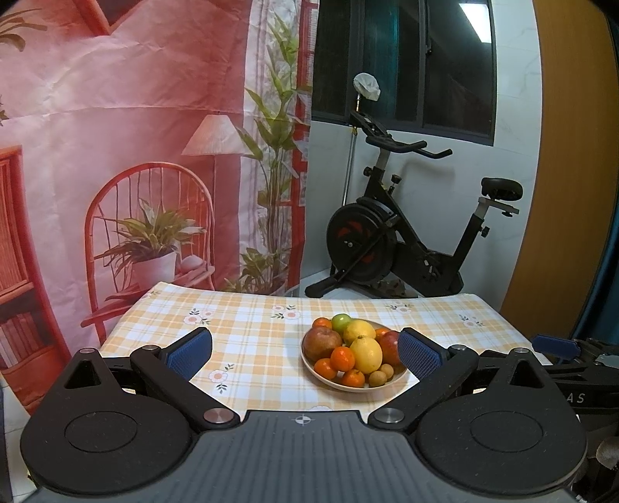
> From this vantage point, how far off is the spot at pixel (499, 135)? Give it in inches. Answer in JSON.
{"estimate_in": 44.9}
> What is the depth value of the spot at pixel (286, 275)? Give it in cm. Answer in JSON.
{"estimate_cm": 125.5}
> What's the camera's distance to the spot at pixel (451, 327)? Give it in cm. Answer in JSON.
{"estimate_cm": 58.7}
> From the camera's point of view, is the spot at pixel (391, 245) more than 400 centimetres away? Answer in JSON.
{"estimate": false}
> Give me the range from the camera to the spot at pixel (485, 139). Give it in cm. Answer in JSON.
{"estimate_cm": 124.7}
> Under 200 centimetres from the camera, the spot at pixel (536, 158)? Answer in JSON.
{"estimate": true}
